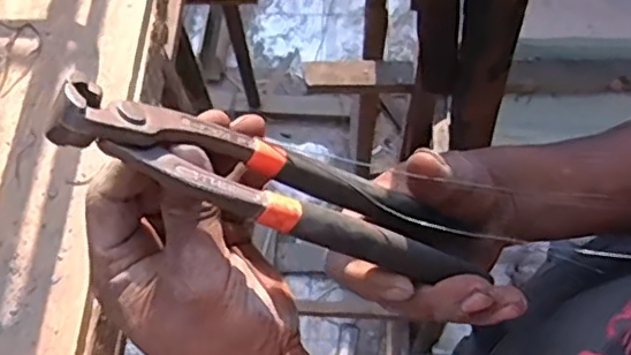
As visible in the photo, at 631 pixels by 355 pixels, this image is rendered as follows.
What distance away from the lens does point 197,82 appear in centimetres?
227.3

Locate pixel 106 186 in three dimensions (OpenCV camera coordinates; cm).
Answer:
(-9.0, 0.4, 29.1)

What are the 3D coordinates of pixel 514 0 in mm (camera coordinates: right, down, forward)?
(150, -134, 508)

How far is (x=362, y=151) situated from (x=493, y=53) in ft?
7.08

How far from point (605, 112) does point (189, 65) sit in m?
1.28

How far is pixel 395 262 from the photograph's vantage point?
0.31 m

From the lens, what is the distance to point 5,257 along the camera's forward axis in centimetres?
36.1

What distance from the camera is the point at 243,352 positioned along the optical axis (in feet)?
0.95

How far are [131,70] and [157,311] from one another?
187 millimetres

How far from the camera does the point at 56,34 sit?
0.43 meters

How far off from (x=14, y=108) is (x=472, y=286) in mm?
283

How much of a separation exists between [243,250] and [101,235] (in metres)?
0.07

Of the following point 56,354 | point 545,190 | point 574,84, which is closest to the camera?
point 56,354

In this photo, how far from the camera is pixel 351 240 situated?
0.30 m

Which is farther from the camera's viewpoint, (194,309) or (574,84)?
(574,84)

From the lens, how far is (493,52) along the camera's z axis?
55.8 centimetres

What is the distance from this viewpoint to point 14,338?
341 mm

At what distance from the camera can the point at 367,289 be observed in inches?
12.73

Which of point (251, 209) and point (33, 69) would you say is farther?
point (33, 69)

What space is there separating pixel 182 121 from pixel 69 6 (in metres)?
0.21

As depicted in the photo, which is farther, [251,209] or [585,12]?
[585,12]

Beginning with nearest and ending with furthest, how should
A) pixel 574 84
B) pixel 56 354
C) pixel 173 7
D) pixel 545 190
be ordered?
pixel 56 354 → pixel 545 190 → pixel 574 84 → pixel 173 7

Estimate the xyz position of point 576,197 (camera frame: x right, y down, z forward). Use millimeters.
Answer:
(159, 12, 408)
